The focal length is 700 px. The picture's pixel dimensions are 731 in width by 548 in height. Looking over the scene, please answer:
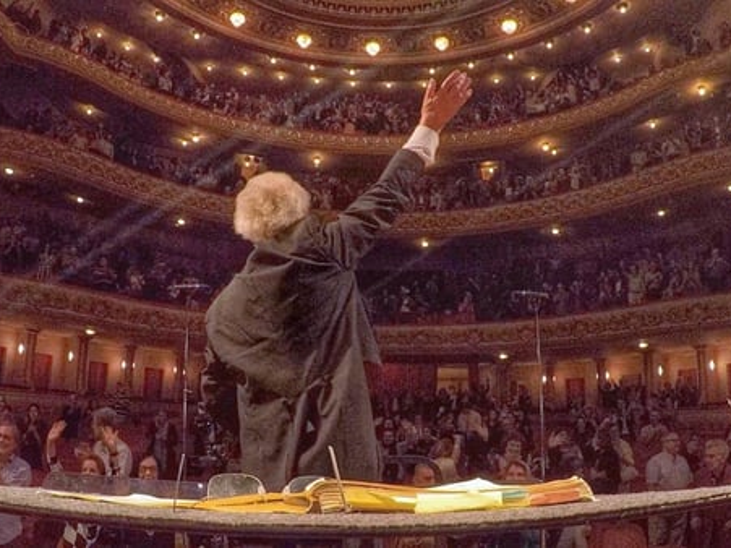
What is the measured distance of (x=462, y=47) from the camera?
28.1 m

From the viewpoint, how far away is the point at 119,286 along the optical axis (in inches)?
886

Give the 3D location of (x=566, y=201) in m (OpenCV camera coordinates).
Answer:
(6.79, -2.44, 23.88)

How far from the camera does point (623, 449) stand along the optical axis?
33.5ft

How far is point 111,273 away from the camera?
2218 cm

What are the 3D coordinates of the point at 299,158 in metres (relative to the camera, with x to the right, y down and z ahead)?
(-2.54, -4.43, 26.87)

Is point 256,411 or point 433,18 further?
point 433,18

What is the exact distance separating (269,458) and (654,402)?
61.9 ft

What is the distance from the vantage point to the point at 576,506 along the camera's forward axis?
3.98 feet

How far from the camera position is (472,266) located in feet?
91.4

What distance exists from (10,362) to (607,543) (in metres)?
19.3

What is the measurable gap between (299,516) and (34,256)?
21339 mm

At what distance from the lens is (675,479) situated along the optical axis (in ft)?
29.0

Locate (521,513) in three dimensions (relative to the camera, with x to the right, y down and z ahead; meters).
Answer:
(0.26, 0.40, 1.17)

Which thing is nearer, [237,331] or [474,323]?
[237,331]

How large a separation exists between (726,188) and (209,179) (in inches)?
659

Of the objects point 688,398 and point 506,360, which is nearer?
point 688,398

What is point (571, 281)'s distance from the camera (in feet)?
79.6

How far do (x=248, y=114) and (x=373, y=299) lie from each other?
8.30m

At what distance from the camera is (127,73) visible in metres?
23.4

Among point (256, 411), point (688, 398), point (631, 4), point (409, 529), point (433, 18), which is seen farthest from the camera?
point (433, 18)

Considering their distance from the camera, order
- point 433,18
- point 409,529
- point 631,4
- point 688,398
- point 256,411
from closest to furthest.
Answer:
point 409,529 < point 256,411 < point 688,398 < point 631,4 < point 433,18

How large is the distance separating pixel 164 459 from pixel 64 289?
947cm
